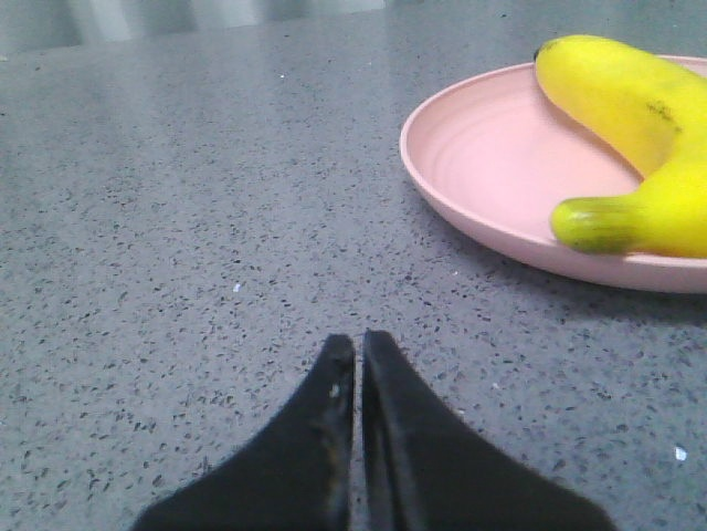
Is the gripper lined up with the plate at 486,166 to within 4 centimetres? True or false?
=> false
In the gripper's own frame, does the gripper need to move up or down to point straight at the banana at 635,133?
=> up
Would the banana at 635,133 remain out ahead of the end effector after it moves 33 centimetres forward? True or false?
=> false
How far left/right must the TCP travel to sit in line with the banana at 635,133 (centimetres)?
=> 12.2 centimetres right
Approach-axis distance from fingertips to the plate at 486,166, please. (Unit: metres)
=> 0.175 metres
